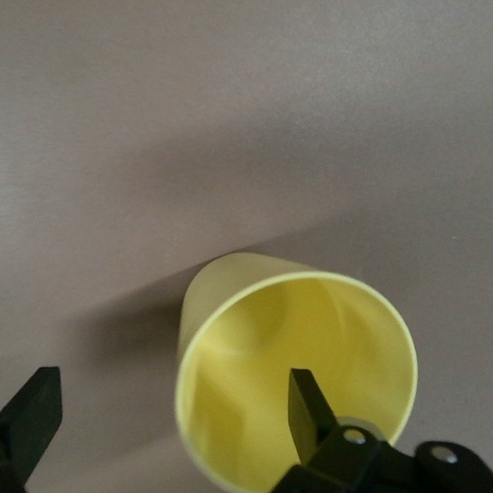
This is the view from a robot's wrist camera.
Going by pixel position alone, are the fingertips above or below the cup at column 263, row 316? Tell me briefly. In the photo, the fingertips are below the cup at column 263, row 316.
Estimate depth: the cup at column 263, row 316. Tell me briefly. It's about 202 millimeters away.
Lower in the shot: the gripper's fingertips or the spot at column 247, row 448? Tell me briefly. The spot at column 247, row 448 is lower in the shot.
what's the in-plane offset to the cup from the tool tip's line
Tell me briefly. It needs 41 millimeters to the right and 21 millimeters up.
